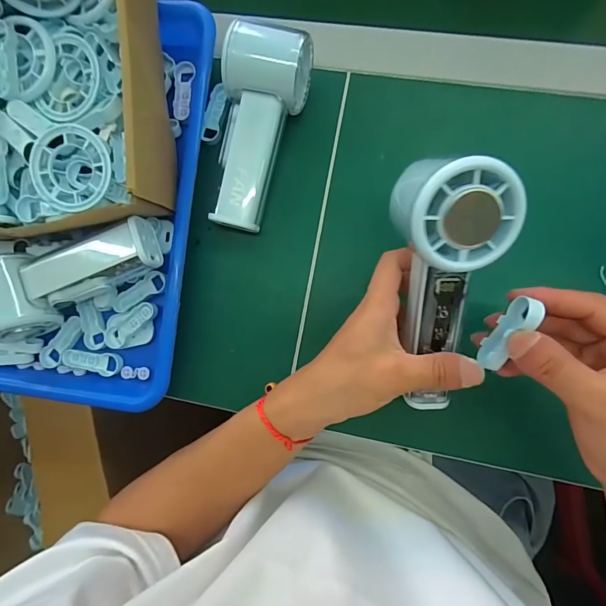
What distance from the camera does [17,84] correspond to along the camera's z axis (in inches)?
10.47

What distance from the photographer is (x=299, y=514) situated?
239mm

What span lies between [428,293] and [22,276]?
29.8 cm

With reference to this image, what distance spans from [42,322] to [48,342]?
0.031 m

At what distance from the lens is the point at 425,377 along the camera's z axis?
224mm

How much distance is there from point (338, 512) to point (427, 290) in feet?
0.510

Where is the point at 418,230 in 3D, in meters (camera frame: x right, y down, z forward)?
(0.060, -0.037, 0.198)

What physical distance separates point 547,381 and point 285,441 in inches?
6.10

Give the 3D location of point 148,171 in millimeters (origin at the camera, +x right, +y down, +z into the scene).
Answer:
(-109, -92, 272)

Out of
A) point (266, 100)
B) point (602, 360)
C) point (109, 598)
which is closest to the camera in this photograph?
point (109, 598)

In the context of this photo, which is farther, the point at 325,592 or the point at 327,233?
the point at 327,233

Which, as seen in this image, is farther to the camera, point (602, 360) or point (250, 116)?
point (250, 116)

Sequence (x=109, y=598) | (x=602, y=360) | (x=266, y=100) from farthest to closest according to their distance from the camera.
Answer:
(x=266, y=100), (x=602, y=360), (x=109, y=598)

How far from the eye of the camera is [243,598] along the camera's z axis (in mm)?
182

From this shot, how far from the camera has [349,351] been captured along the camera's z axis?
234 millimetres

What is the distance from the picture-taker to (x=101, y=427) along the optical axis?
0.516 metres

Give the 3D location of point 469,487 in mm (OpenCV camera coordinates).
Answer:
(154, 171, 357)

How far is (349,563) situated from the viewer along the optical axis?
220 mm

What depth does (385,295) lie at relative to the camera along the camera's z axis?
9.59 inches

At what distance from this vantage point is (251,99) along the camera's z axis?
291mm

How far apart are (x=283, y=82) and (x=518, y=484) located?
42.4 cm

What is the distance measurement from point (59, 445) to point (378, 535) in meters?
0.541
